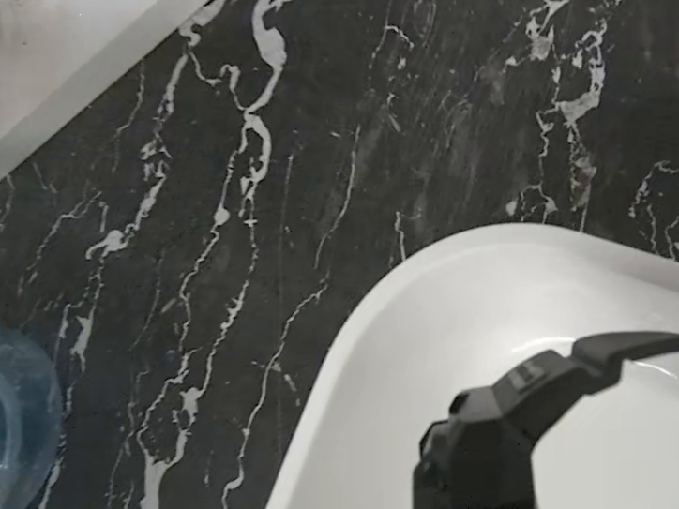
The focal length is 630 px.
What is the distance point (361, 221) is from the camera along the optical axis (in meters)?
0.247

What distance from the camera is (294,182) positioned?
0.268m

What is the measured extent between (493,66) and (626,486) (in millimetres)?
147

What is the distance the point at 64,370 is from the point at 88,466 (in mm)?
42

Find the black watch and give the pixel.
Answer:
[478, 489]

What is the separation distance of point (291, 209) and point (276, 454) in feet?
0.289

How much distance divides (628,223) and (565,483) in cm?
8.1

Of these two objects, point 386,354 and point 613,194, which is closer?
point 386,354

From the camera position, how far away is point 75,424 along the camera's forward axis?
0.297 meters

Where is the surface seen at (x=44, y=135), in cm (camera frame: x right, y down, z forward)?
(-13.2, -5.1, 34.8)

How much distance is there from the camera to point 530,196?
0.699ft

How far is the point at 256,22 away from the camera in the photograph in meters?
0.299

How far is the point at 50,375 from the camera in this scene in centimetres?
30.3

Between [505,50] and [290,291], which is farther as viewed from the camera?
[290,291]

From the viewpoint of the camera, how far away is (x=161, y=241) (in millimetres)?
297

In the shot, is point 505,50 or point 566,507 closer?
point 566,507

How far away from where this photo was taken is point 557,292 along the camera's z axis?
15.7 cm

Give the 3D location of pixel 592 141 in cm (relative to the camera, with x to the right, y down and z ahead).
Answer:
(8.7, -3.7, 20.5)
